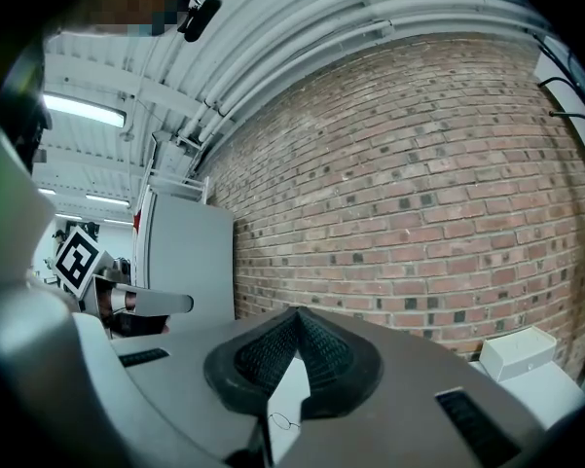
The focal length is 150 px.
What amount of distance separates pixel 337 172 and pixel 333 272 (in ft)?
1.441

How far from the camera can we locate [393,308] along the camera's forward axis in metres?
0.422

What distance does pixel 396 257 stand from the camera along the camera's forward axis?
443mm

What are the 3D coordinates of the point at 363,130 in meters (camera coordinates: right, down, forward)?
(0.320, -0.473, 0.548)

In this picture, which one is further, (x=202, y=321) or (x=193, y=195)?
(x=193, y=195)

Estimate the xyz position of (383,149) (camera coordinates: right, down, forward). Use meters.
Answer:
(0.368, -0.349, 0.494)

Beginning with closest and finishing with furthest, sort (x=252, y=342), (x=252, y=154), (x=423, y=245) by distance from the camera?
(x=252, y=342) → (x=423, y=245) → (x=252, y=154)

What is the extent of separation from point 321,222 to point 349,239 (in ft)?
0.487

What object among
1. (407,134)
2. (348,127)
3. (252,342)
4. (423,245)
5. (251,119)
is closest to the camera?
(252,342)

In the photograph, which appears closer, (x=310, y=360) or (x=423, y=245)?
(x=310, y=360)

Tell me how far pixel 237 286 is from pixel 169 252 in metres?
0.505

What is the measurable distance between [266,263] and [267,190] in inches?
17.43

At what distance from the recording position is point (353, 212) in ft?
1.821

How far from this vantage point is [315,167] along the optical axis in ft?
2.250

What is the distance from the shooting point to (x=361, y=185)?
543 mm

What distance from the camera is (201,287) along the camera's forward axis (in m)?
0.733

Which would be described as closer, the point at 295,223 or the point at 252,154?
the point at 295,223

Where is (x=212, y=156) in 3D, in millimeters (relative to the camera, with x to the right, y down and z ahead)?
(-1040, -1008, 1655)

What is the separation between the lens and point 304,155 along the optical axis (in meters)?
0.738

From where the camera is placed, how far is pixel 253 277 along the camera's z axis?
0.878 metres

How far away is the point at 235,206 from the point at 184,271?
60.5 cm

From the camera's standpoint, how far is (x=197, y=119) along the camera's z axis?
1.080 m

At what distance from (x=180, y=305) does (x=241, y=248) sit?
851 millimetres
